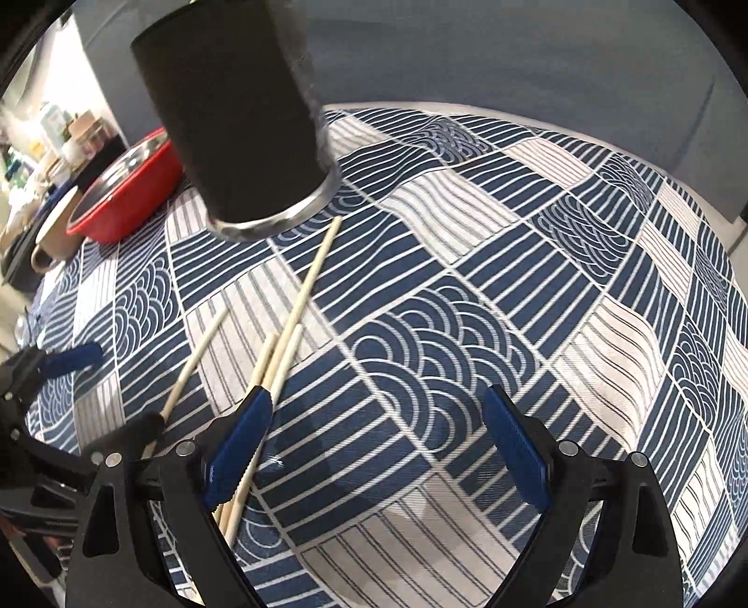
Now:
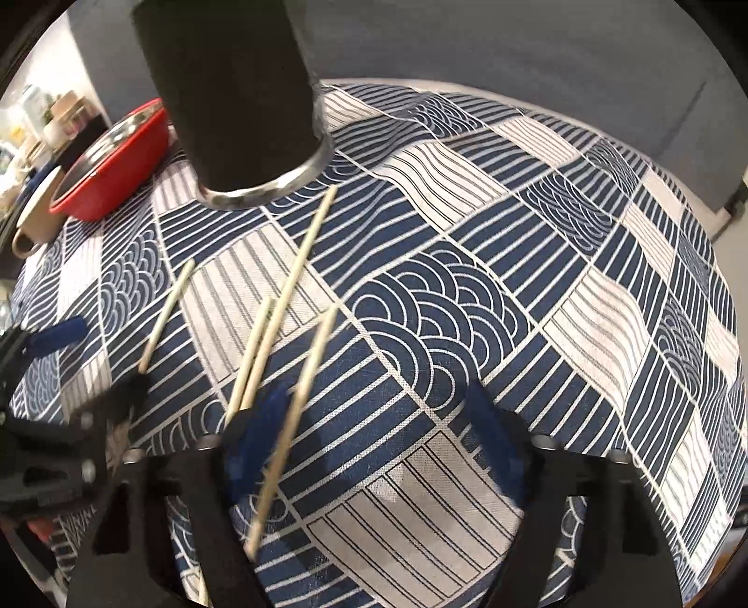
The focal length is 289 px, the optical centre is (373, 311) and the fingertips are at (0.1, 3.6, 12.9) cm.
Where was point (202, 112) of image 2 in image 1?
[206, 147]
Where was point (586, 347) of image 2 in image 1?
[596, 384]
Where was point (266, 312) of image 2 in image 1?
[268, 349]
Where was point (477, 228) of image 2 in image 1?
[485, 260]
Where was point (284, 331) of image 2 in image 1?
[284, 367]
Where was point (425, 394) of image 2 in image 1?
[423, 435]
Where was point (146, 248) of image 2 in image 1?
[157, 276]
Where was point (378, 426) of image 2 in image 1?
[375, 464]
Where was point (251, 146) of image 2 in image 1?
[256, 179]
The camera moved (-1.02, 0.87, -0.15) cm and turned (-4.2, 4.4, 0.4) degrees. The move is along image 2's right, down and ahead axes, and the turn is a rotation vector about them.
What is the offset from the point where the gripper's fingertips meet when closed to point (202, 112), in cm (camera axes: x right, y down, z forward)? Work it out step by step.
In image 1: (206, 147)
Lens distortion: too large to triangulate
Depth by eye ~ 11.1 cm
Right of the camera ~ -9.5 cm
Down from the camera ~ -11.1 cm
From the fingertips = (right, down, depth) - fingertips = (-9.5, -11.1, 11.1) - (0.1, 3.6, 12.9) = (-9.6, -14.7, -1.8) cm
Would closing now pinch that exact spot? no
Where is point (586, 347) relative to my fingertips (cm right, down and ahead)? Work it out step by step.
In image 1: (596, 384)
Lens distortion: too large to triangulate
Depth by eye ~ 12.8 cm
Right of the camera ~ 12.0 cm
Down from the camera ~ 2.0 cm
From the fingertips = (right, down, depth) - fingertips = (12.0, 2.0, 12.8) - (0.1, 3.6, 12.9) = (11.9, -1.6, -0.1) cm
Would closing now pinch that exact spot? no
